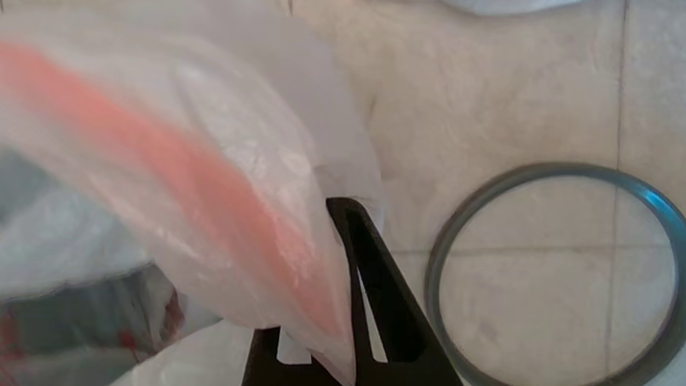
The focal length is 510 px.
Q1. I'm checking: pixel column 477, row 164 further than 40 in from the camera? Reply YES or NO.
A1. NO

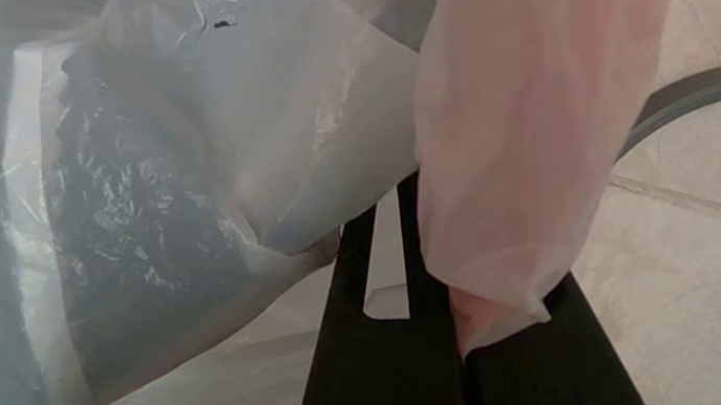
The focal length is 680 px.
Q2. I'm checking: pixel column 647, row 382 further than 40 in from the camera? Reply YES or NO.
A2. NO

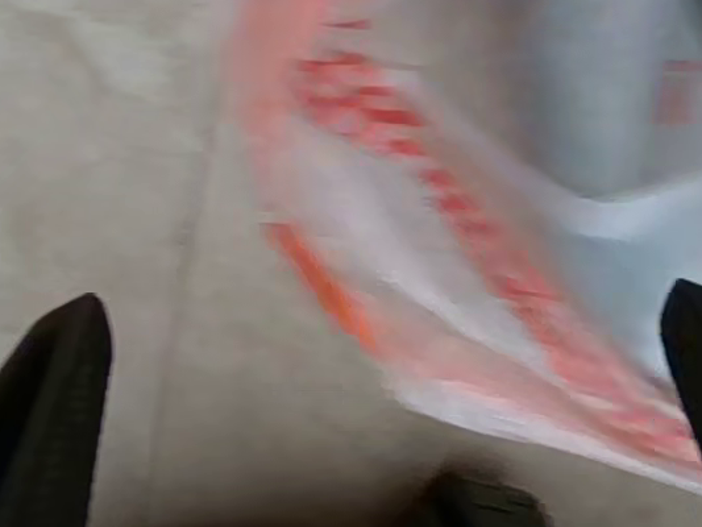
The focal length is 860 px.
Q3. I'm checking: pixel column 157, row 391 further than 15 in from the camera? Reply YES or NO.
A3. YES

